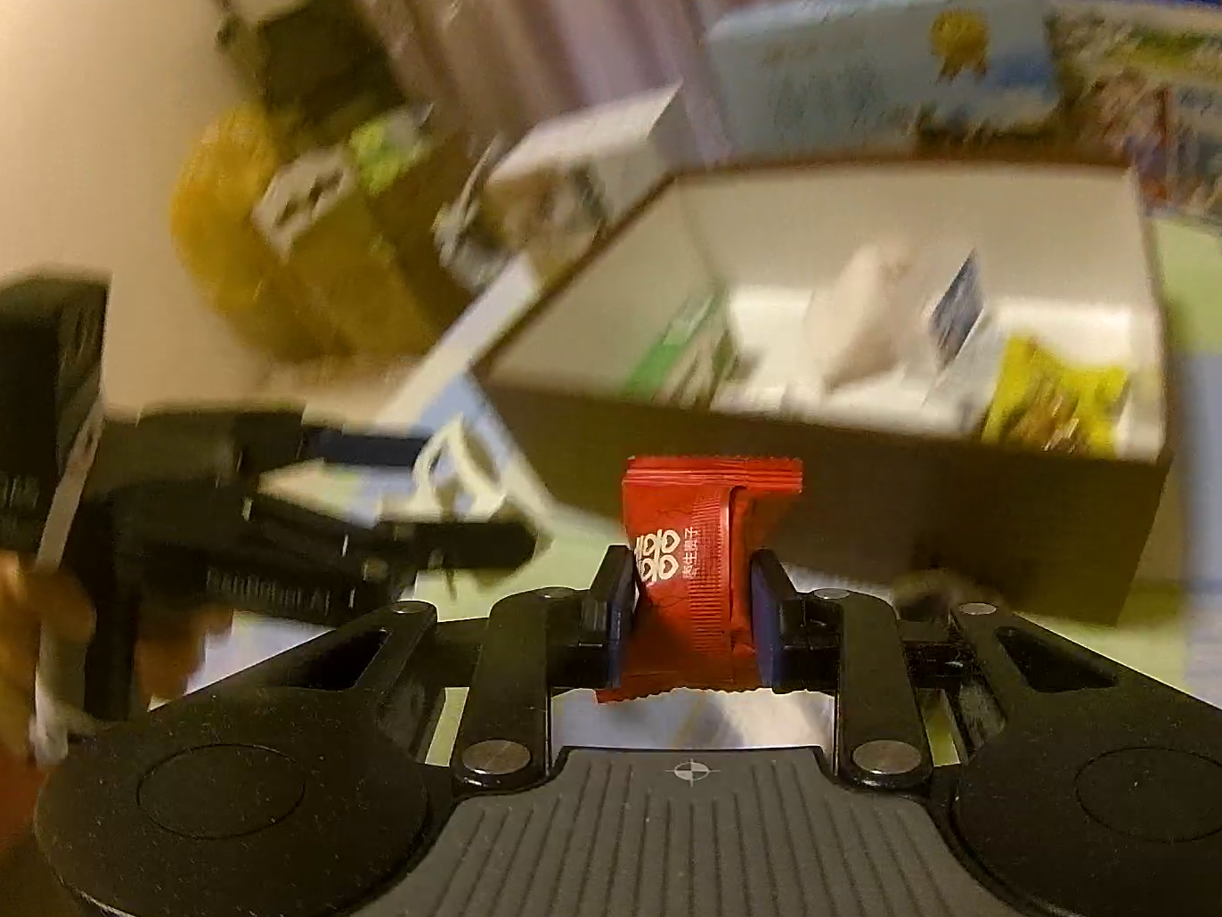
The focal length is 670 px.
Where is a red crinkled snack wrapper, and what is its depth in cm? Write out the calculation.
Location: (694, 514)
Edges: (688, 686), (715, 457)
Apparent size = √((715 − 688)² + (686 − 457)²) = 231 px
Actual size ≈ 5.0 cm
Depth = focal length × actual size ÷ apparent size = 670 × 5.0 ÷ 231 = 14.5 cm
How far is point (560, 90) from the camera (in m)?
1.55
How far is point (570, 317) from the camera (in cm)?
42.4
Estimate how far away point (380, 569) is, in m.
0.15
